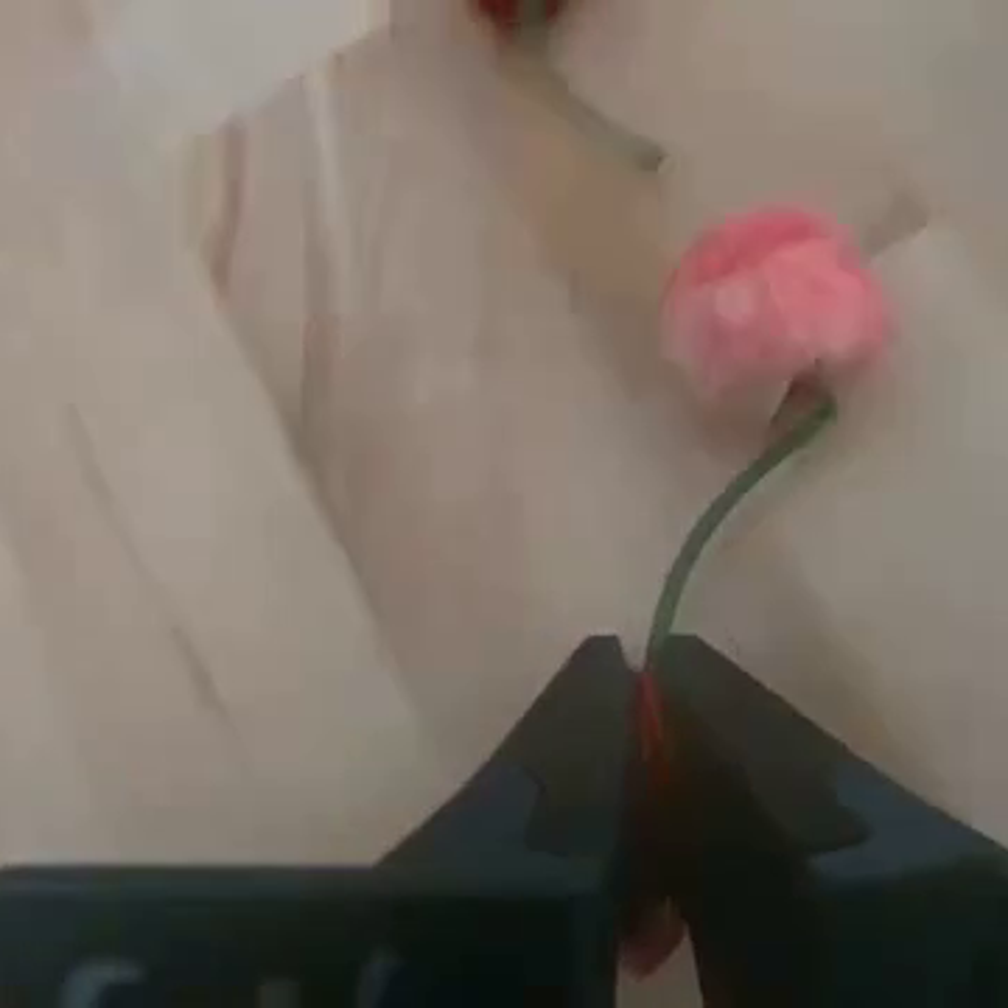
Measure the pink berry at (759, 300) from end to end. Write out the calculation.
Real size: about 2.6 cm
Edges: (661, 328), (868, 270)
Size in the image = sqrt((868 - 661)^2 + (328 - 270)^2) = 215 px
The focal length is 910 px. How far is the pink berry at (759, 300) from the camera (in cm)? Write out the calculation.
Depth = focal length * real size / size in the image = 910 * 2.6 / 215 = 11.0 cm
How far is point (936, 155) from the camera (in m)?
0.125
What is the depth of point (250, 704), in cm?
12.3
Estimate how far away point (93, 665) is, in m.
0.130
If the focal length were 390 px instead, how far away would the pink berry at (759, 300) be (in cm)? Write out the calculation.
Depth = focal length * real size / size in the image = 390 * 2.6 / 215 = 4.7 cm
